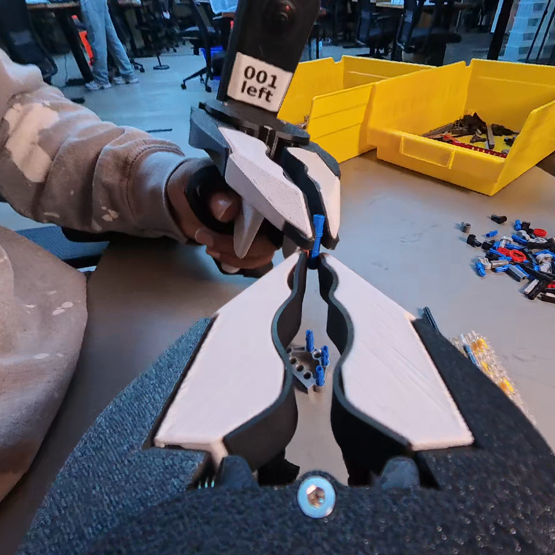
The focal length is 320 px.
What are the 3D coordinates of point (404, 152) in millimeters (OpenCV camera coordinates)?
(184, -175, 442)

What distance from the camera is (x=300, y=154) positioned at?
0.655ft

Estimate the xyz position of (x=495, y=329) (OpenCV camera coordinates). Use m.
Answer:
(0.173, 0.041, 0.232)

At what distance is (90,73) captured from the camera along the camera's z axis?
4.324 meters

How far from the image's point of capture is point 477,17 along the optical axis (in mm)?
4547

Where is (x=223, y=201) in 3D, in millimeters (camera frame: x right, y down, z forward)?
(-27, -42, 188)

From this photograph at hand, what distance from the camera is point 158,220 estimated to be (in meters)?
0.285

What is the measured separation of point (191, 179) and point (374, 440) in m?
0.176

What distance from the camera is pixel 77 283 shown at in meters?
0.312

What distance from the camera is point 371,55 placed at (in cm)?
413.0

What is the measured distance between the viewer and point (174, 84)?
4221mm

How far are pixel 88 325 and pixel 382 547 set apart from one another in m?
0.295

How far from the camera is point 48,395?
0.686 feet

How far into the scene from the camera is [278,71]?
0.229 m

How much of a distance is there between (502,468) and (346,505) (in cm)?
3.1
